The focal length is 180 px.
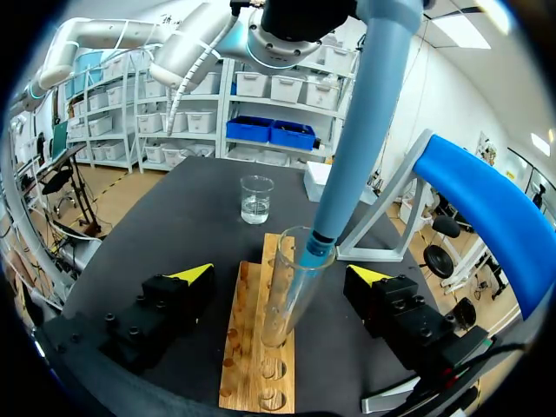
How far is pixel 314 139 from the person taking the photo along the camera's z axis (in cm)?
161.1

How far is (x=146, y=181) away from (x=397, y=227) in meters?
3.02

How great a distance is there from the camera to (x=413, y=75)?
1552mm

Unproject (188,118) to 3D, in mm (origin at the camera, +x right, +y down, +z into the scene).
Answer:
(-951, -865, 1563)

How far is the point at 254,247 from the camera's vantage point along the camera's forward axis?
324 millimetres

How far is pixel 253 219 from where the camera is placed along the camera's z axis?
14.56 inches

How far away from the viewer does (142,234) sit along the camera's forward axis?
0.938 ft

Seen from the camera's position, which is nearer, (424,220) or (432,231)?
(424,220)

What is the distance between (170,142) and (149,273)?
229.0cm

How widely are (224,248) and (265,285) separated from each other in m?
0.16

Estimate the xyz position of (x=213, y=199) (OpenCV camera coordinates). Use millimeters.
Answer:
(-166, -9, 424)

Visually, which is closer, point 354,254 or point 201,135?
point 354,254

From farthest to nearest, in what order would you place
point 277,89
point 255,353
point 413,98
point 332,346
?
1. point 413,98
2. point 277,89
3. point 332,346
4. point 255,353

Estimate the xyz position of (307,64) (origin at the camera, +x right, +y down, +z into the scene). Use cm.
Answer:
(22.1, -120.5, 125.6)

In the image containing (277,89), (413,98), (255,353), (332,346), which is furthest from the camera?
(413,98)

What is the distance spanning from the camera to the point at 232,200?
435mm

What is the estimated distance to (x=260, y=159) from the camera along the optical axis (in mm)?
1978

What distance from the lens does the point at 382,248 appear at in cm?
36.8

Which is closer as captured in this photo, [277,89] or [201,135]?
[277,89]

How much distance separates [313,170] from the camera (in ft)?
1.63

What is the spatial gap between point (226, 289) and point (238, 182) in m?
0.33

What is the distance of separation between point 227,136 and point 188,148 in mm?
627

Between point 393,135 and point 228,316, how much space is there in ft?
8.83
